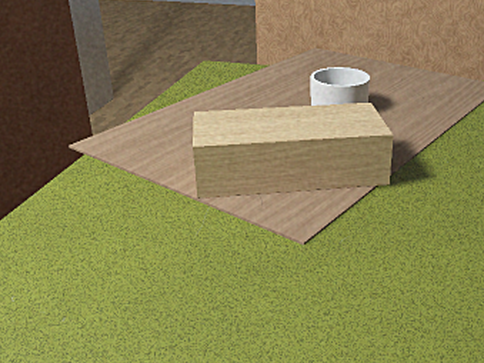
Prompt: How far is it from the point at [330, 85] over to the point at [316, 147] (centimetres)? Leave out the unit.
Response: 19.3

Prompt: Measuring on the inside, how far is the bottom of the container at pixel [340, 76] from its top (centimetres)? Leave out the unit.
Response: 4.3

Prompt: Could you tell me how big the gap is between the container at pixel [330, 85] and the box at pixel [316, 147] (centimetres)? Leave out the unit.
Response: 9.0

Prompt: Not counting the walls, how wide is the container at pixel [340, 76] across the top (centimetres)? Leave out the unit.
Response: 7.0

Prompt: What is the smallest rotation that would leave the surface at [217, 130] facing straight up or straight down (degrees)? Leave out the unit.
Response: 0

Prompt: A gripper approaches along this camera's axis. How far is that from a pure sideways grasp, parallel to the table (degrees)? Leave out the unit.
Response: 28

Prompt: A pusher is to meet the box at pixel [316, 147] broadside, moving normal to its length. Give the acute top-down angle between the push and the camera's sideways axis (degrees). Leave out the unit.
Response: 88

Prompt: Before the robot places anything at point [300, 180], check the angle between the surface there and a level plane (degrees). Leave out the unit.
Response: 90

